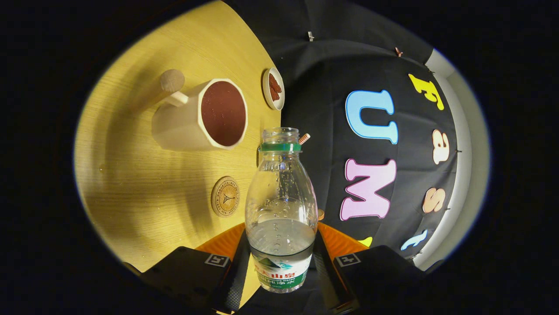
Input: how about the point at (276, 102), is it farther than 700 millimeters from the camera
a. No b. Yes
Output: a. No
Input: The point at (326, 264) closer than 43 millimeters to the lens?
a. Yes b. No
Output: b. No
Input: I want to know how far the point at (385, 126) is from the camera.
a. 848 millimeters b. 551 millimeters c. 1307 millimeters
Output: b. 551 millimeters
Input: Say the depth of the point at (191, 253).
a. 60 millimeters b. 16 millimeters c. 31 millimeters
Output: a. 60 millimeters
Input: Which one is deeper in the image, the point at (354, 109) or the point at (333, 264)?
a. the point at (354, 109) b. the point at (333, 264)
Output: a. the point at (354, 109)
Input: What is the true 3D distance from the point at (326, 264) to the point at (191, 253)?
a. 91 millimeters b. 20 millimeters c. 10 millimeters d. 43 millimeters
Output: a. 91 millimeters
